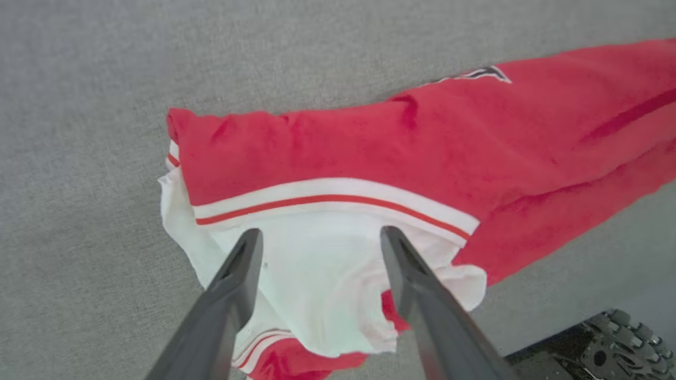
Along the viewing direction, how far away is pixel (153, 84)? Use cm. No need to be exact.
17 cm
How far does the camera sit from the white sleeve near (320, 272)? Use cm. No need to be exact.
15 cm
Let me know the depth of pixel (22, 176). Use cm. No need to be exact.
16 cm
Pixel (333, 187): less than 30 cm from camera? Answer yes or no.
yes
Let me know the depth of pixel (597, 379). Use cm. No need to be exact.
43 cm
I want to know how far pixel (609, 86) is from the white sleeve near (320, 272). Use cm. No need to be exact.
22 cm
